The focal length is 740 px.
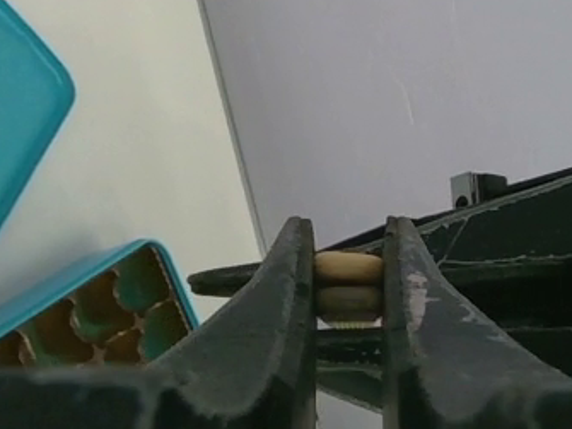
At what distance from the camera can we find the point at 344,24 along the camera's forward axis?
0.789 meters

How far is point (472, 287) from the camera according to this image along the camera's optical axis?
17.0 cm

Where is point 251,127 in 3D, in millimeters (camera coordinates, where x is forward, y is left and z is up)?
(856, 38, 102)

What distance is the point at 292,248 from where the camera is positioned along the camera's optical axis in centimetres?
12.3

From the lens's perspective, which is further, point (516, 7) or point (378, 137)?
point (378, 137)

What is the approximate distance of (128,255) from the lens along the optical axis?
51.6 cm

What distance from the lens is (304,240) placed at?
129 millimetres

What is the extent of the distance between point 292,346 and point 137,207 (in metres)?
0.547

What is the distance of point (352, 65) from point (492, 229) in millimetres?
647

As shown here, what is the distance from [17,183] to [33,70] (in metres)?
0.091

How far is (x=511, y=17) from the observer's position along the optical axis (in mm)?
702

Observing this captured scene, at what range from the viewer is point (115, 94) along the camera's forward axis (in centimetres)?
62.8

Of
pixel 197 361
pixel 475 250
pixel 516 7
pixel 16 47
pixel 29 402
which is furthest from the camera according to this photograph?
pixel 516 7

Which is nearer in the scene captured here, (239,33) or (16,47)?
(16,47)

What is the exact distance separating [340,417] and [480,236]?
0.695 m

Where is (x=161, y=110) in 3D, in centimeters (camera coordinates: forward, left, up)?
(67.7, 11.1, 9.5)

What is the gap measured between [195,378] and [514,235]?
0.105m

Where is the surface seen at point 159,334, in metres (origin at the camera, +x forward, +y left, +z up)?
(0.532, 0.086, -0.081)

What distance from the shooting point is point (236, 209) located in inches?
29.11

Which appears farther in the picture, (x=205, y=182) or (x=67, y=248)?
(x=205, y=182)

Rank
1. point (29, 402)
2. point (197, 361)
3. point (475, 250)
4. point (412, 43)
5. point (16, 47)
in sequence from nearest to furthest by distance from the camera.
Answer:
point (29, 402)
point (197, 361)
point (475, 250)
point (16, 47)
point (412, 43)

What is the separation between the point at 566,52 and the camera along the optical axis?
680 millimetres

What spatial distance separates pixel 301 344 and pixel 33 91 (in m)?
0.504
